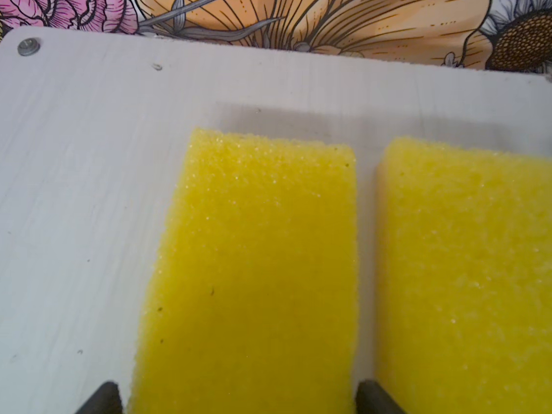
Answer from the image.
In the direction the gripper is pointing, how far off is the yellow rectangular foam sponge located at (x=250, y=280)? 23 millimeters
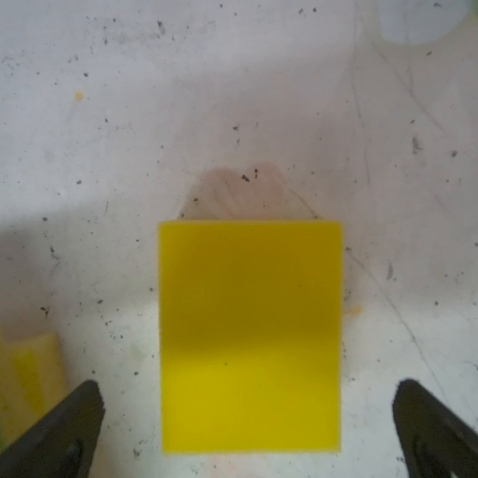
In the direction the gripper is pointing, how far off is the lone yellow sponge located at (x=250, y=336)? 22 millimeters
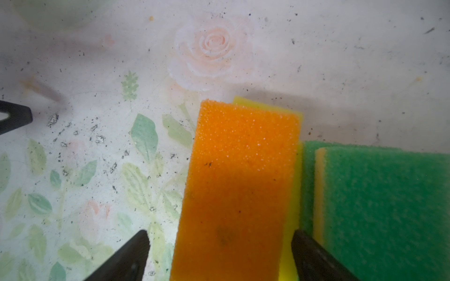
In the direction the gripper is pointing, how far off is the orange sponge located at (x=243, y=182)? 17 millimeters
